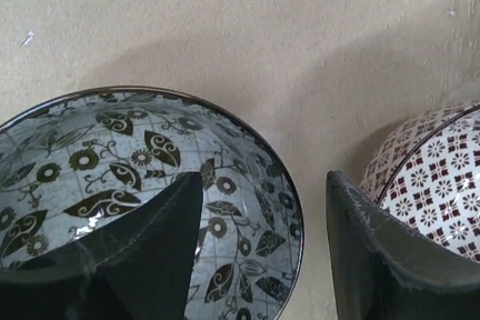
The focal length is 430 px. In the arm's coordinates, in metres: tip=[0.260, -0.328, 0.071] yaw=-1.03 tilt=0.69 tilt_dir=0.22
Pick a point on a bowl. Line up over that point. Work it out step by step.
Bowl: pixel (86, 156)
Going straight down, the gripper lands at: (257, 171)
Offset right in the image ≈ -0.063 m
Offset up in the image ≈ 0.002 m
Image right, in the arm's axes = (cos(yaw), sin(yaw)) = (cos(-1.03), sin(-1.03)) = (0.515, -0.857)
Image up, in the arm's axes = (-sin(yaw), cos(yaw)) = (0.857, 0.515)
Move = offset right × image right + offset up × image up = -0.063 × (0.515, -0.857) + 0.002 × (0.857, 0.515) = (-0.031, 0.055) m
Target = tip + move = (0.260, -0.328) + (-0.031, 0.055) = (0.229, -0.273) m
Length of the move = √((-0.031)² + 0.055²) = 0.063 m
Lined up already (within 0.02 m)? 0.063 ≥ 0.02, so no
